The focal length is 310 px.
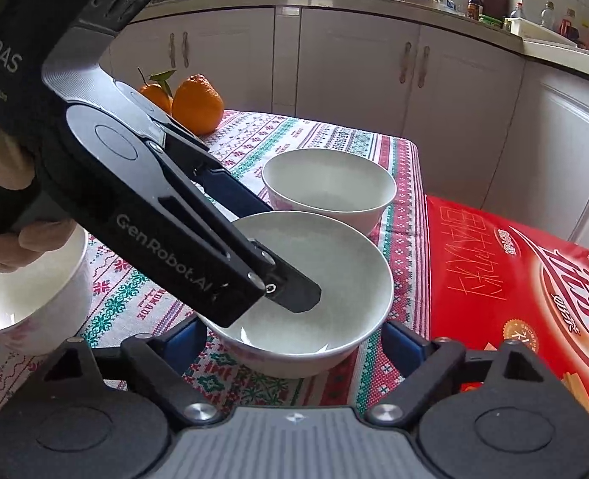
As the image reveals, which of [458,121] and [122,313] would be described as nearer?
[122,313]

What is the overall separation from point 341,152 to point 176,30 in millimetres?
1052

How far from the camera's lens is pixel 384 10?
2.410ft

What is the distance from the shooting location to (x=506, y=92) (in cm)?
78.5

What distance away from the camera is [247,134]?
45.8cm

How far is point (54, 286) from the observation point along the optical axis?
19.4 cm

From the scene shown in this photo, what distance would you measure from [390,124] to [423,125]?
0.380 ft

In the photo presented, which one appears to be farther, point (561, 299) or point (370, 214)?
point (561, 299)

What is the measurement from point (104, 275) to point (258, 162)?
0.232 metres

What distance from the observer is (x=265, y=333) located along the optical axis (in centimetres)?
16.5

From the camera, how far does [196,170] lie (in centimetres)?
17.8

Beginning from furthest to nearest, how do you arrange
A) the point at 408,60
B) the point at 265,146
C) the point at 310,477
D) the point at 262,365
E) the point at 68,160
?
the point at 408,60, the point at 265,146, the point at 262,365, the point at 68,160, the point at 310,477

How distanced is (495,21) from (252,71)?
100.7 cm

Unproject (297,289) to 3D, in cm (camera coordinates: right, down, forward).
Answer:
(0.1, 2.2, 14.0)

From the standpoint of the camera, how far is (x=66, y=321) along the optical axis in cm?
14.9

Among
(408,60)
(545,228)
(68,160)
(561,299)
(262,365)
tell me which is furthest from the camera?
(408,60)

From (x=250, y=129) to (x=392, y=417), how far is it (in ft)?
1.565

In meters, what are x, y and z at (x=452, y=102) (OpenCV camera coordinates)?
(0.516, -0.454, 0.876)

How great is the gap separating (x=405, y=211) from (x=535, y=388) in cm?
27.9

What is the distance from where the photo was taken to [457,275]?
0.258 metres

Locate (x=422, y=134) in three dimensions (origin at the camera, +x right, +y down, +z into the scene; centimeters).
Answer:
(43.5, -36.0, 97.5)

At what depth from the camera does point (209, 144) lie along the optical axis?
423 millimetres
